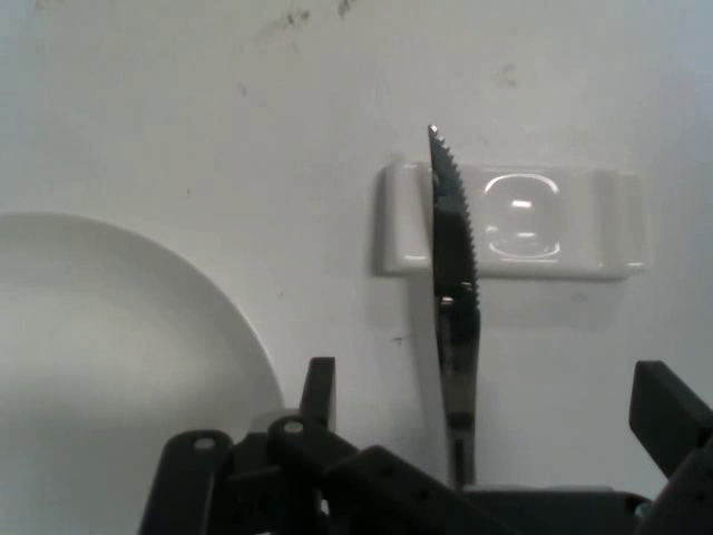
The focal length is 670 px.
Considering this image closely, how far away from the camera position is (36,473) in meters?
0.247

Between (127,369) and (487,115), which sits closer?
(127,369)

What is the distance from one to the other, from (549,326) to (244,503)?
7.08 inches

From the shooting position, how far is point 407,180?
0.843 feet

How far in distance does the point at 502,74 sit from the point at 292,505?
0.667 ft

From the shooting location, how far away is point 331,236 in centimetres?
26.5

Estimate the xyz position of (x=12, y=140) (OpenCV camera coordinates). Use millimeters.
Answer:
(-129, -47, 255)

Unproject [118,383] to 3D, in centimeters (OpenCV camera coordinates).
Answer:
(-8.8, 4.3, 25.1)

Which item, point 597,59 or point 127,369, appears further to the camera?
point 597,59

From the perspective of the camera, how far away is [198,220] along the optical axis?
0.260 metres

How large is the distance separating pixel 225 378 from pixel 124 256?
0.058m

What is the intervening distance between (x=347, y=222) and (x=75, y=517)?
148 mm

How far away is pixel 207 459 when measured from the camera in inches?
4.56

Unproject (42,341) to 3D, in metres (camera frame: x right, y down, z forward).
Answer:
(-0.115, 0.028, 0.249)

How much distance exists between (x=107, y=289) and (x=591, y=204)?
0.186 meters

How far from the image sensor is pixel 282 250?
26.3 cm

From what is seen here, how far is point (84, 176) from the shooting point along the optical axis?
0.843ft

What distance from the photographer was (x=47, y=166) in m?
0.256

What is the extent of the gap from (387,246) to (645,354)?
11.4 cm

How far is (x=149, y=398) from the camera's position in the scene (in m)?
0.251
